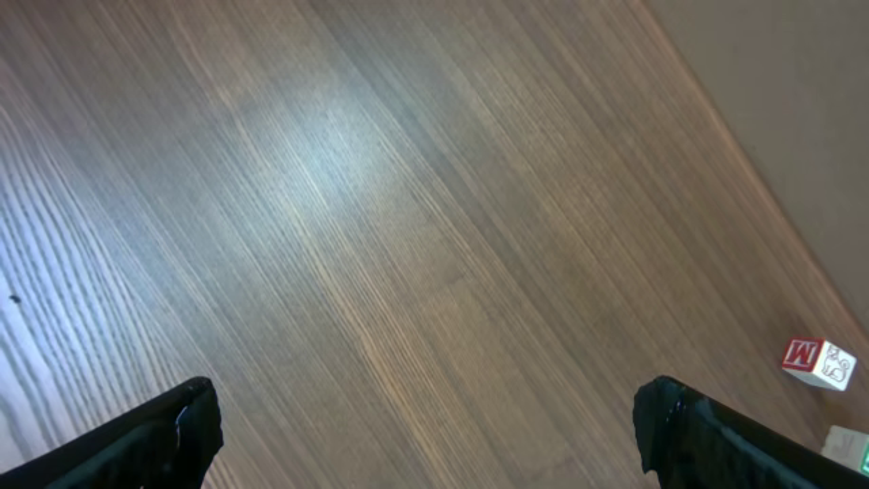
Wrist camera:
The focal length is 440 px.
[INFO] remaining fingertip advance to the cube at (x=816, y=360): 20.3 centimetres.
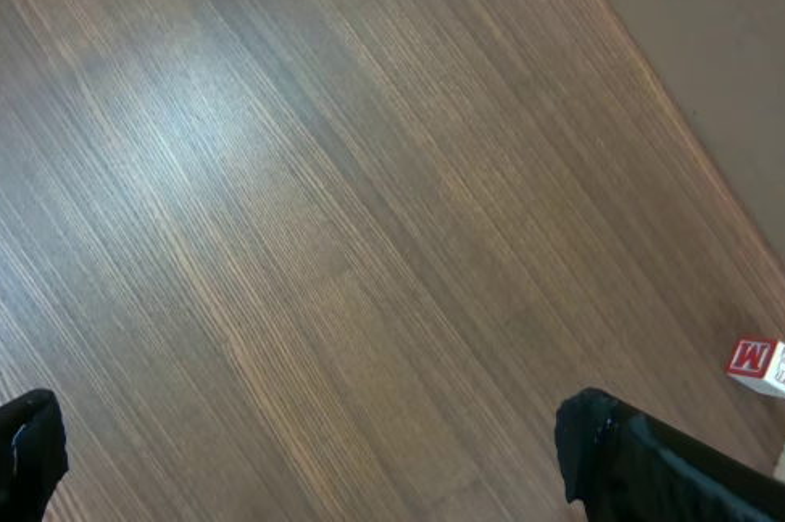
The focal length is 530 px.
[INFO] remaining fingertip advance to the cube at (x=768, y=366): 20.3 centimetres.
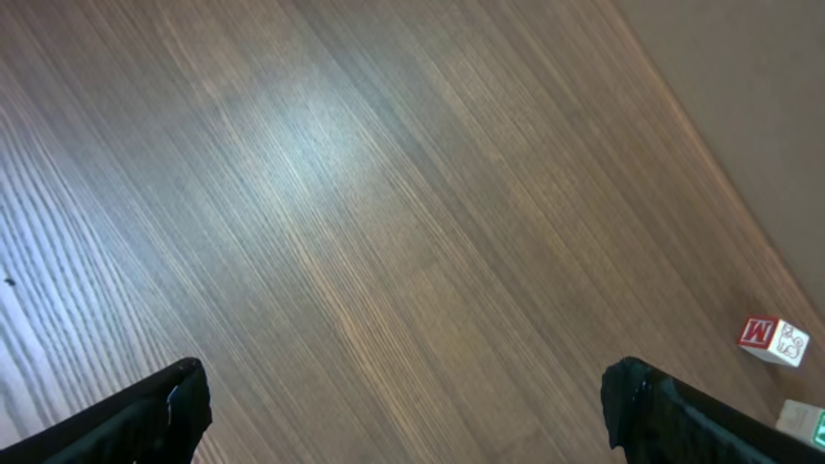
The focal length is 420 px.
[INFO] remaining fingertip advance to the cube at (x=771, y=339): 20.5 centimetres.
